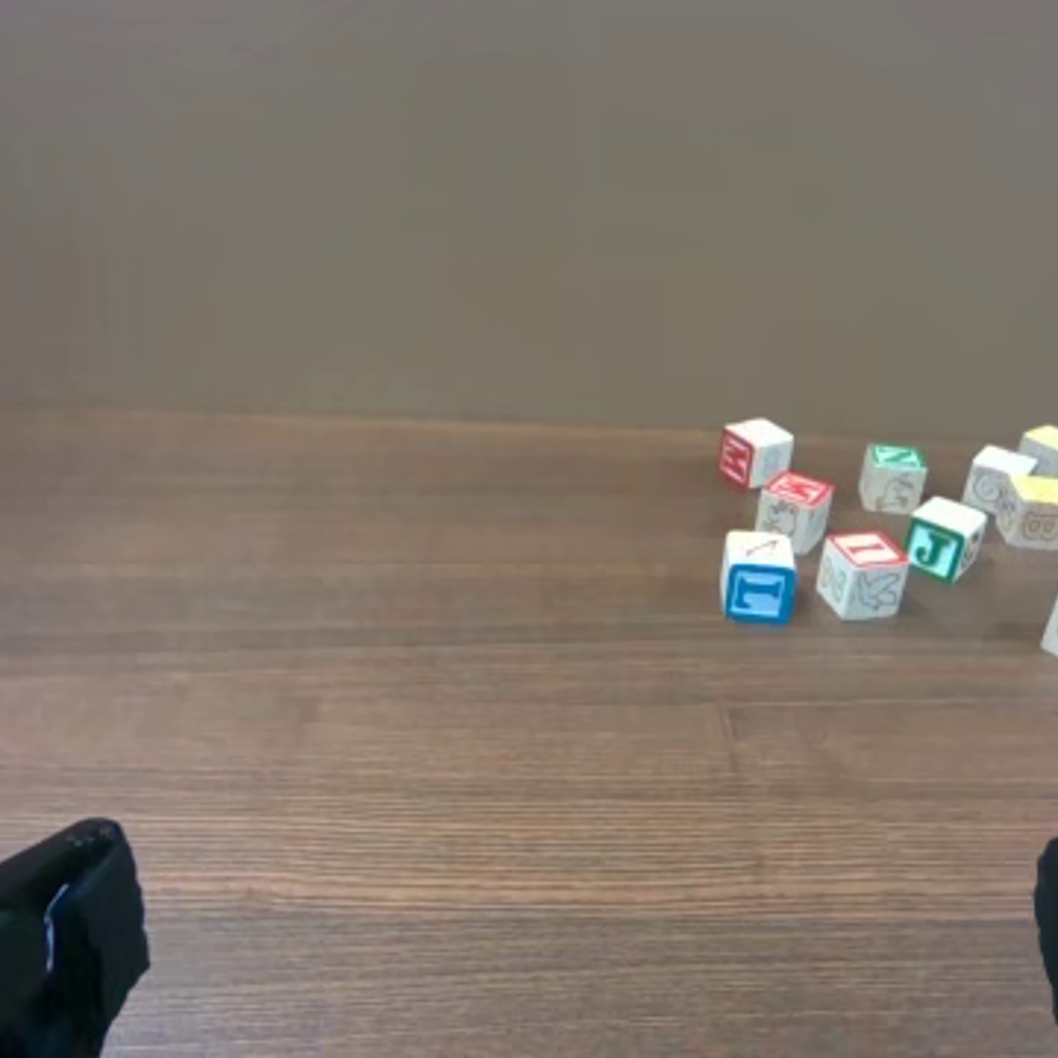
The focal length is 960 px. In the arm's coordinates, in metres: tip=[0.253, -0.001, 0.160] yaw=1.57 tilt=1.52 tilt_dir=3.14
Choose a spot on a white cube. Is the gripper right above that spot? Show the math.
White cube: at (862, 559)
Going straight down, the gripper lands: below the picture
Gap right in the picture ≈ 0.128 m
Gap up in the picture ≈ 0.312 m
Picture right, in the arm's axes = (cos(yaw), sin(yaw)) = (cos(1.57), sin(1.57)) = (0.001, 1.000)
Picture up, in the arm's axes = (-sin(yaw), cos(yaw)) = (-1.000, 0.001)
Move = gap right × picture right + gap up × picture up = 0.128 × (0.001, 1.000) + 0.312 × (-1.000, 0.001) = (-0.312, 0.128) m
Goal = tip + move = (0.253, -0.001) + (-0.312, 0.128) = (-0.059, 0.127) m
Length of the move = √((-0.312)² + 0.128²) = 0.337 m
Lined up (within 0.02 m)? 0.337 ≥ 0.02, so no
